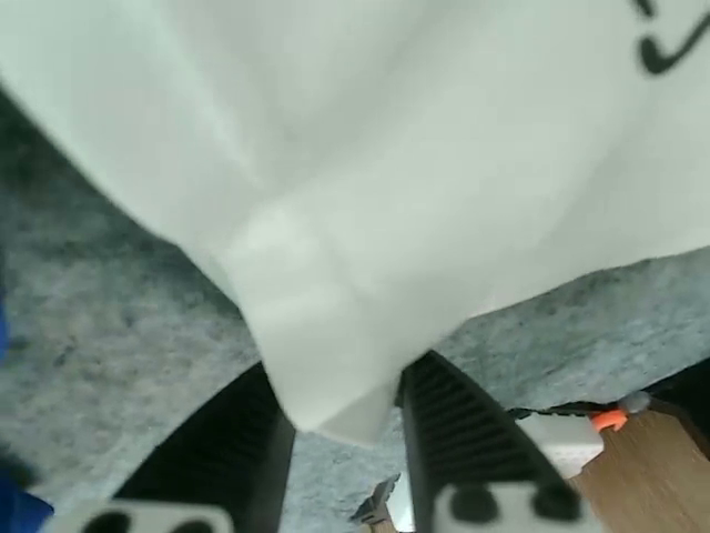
| estimated depth of the spot at x=230, y=337 (metres) | 0.115 |
| camera depth of the spot at x=210, y=23 (metres) | 0.065 |
| distance from camera to the spot at x=327, y=114 (metres) | 0.081 |
